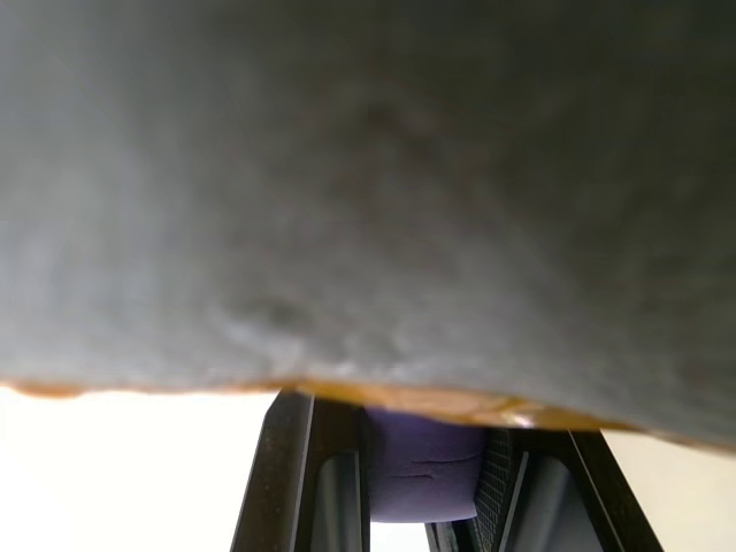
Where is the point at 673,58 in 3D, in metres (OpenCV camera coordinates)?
(0.020, -0.014, 0.030)

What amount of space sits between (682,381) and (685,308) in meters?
0.019

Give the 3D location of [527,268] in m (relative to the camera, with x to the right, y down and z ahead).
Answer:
(0.016, -0.001, 0.046)

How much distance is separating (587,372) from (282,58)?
1.94 inches

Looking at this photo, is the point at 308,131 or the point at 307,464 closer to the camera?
the point at 308,131

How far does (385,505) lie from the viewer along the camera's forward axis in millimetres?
81

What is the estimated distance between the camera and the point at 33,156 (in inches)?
1.27

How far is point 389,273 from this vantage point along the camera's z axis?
0.051 metres

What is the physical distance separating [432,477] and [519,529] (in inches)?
0.61

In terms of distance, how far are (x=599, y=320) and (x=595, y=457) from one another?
0.084 feet

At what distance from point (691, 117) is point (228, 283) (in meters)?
0.044

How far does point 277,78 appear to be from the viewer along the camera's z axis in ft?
0.117

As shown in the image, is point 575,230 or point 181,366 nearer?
point 575,230

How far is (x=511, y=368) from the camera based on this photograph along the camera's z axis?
0.057m

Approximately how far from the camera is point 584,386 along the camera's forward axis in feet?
0.190

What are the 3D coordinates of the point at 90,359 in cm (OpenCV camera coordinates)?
(-2.8, 0.9, 4.7)

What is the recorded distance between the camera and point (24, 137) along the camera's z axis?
0.031m

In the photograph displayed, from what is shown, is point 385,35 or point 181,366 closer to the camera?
point 385,35

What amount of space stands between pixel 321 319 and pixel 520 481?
4.0 cm

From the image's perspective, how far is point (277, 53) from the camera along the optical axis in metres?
0.034

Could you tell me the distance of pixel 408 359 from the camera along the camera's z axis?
2.26 inches
